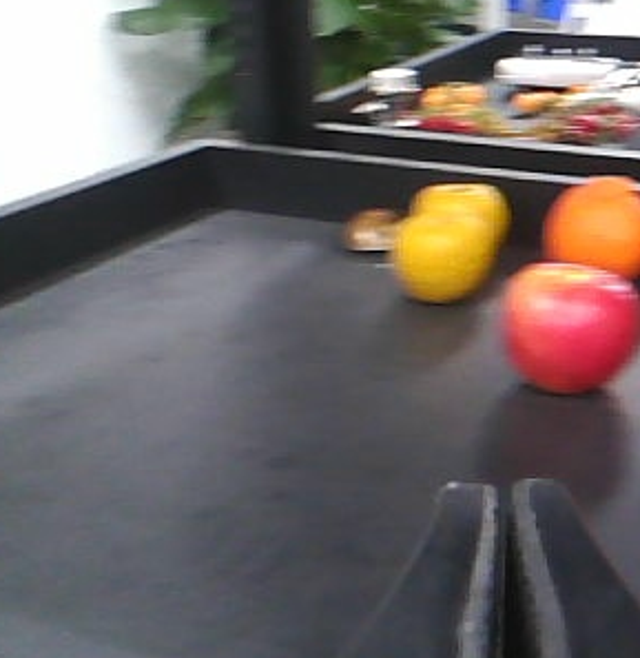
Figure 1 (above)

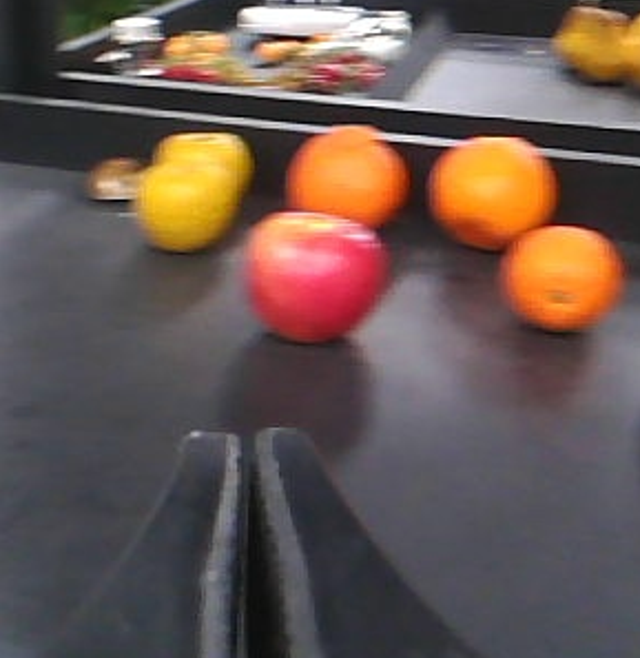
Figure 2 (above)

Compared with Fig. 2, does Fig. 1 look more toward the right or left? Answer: left
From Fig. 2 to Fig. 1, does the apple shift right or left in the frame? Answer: right
